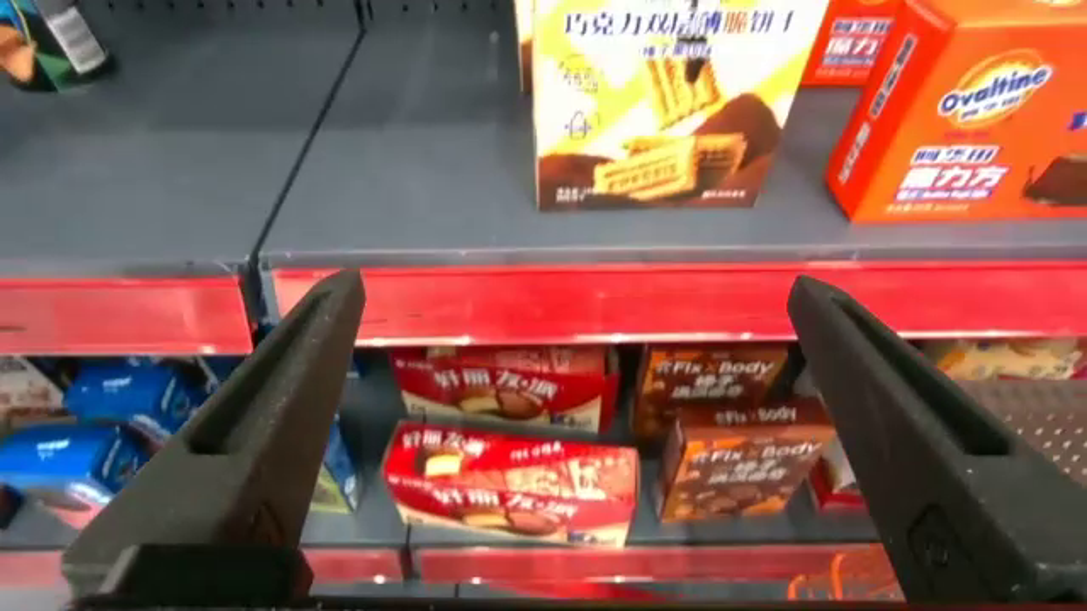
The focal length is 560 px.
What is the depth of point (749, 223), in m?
0.296
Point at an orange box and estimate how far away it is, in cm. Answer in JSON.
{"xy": [960, 102], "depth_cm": 24.9}
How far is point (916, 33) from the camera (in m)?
0.246
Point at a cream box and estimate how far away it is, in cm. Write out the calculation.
Pixel: (661, 85)
Edges: (534, 105), (790, 105)
Size in pixels = 790 - 534 = 256 px
Real size: about 12.3 cm
Distance from the camera = focal length * real size / size in pixels = 560 * 12.3 / 256 = 26.9 cm
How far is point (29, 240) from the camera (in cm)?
29.0
